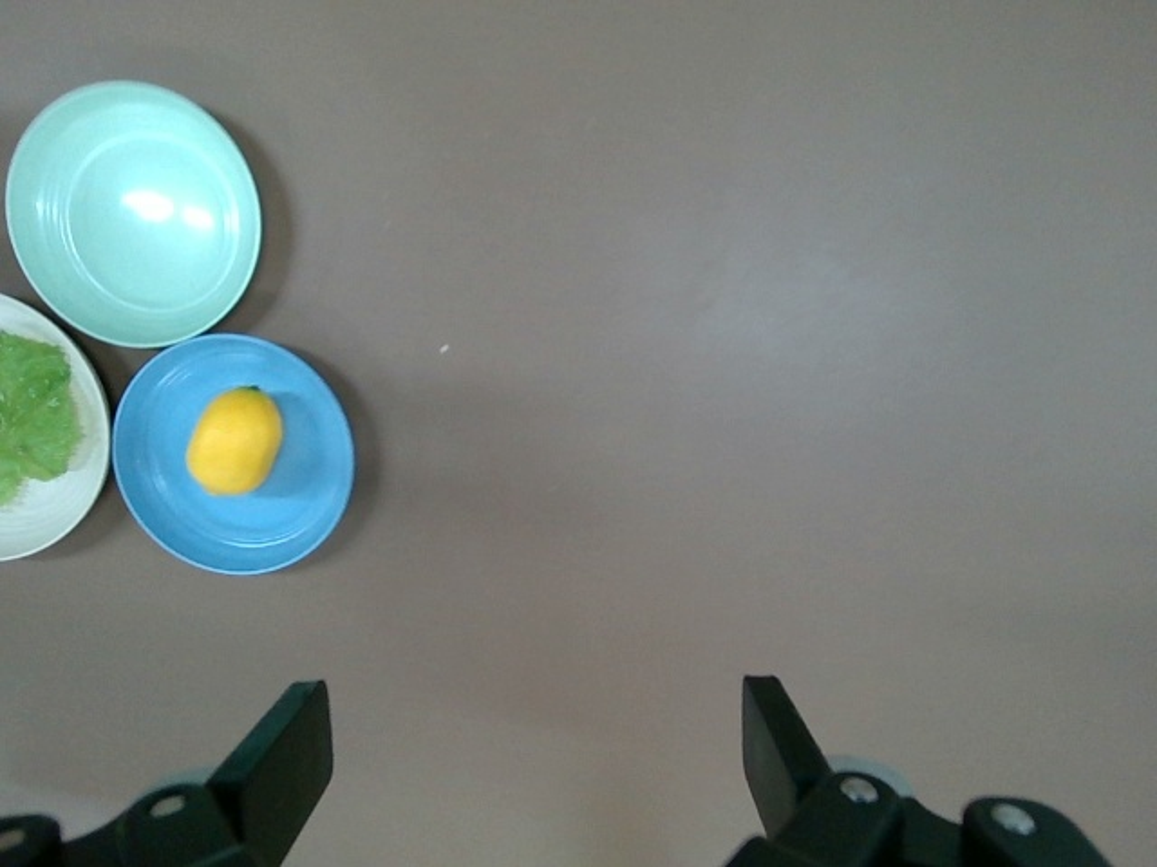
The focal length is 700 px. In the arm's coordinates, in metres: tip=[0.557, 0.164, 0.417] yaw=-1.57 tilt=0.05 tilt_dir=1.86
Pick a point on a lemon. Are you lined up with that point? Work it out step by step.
Lemon: at (235, 443)
Spot straight below the gripper: (588, 443)
Error right in the image ≈ -0.263 m
Error up in the image ≈ 0.009 m
Image right, in the arm's axes = (cos(yaw), sin(yaw)) = (cos(-1.57), sin(-1.57)) = (0.001, -1.000)
Image up, in the arm's axes = (-sin(yaw), cos(yaw)) = (1.000, 0.001)
Move = error right × image right + error up × image up = -0.263 × (0.001, -1.000) + 0.009 × (1.000, 0.001) = (0.009, 0.263) m
Goal = tip + move = (0.557, 0.164) + (0.009, 0.263) = (0.566, 0.427) m
Distance to move = √(0.009² + 0.263²) = 0.263 m
Lined up (within 0.02 m)? 0.263 ≥ 0.02, so no
